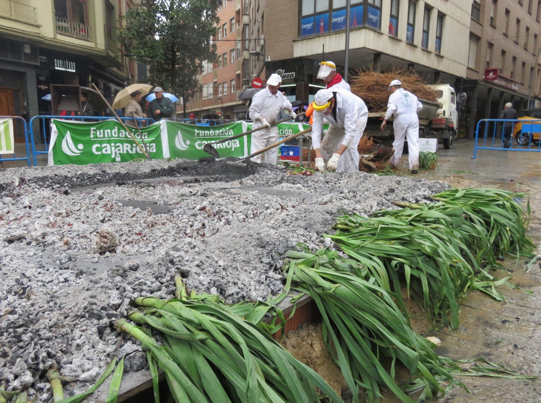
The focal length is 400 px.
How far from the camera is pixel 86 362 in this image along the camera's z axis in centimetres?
141

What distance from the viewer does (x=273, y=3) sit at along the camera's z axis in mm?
18812

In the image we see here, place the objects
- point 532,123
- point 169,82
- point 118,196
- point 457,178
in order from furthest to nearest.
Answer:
1. point 169,82
2. point 532,123
3. point 457,178
4. point 118,196

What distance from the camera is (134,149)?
8.26 metres

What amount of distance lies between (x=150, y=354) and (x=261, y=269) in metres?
0.91

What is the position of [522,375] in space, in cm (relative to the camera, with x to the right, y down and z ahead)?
(125, 86, 198)

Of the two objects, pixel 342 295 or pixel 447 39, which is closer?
pixel 342 295

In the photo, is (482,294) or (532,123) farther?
(532,123)

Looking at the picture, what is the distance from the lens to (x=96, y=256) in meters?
2.40

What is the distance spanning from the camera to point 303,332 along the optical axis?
206cm

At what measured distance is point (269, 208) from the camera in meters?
3.58

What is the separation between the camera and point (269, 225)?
303 centimetres

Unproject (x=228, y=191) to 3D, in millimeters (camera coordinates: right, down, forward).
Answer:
(-477, -113, 4496)

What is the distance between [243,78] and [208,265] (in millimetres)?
34960

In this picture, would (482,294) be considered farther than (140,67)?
No

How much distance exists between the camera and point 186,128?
882 cm

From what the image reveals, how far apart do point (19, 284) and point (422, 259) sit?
2.27m

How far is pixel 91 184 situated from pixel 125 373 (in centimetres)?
448

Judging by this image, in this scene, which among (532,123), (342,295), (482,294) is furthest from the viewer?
(532,123)

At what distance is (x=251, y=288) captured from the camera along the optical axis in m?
2.00

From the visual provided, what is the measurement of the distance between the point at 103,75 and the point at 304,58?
11.3 metres

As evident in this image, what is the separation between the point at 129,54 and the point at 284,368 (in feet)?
64.7

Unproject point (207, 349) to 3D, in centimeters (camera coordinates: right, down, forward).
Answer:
(-23, 54, 145)
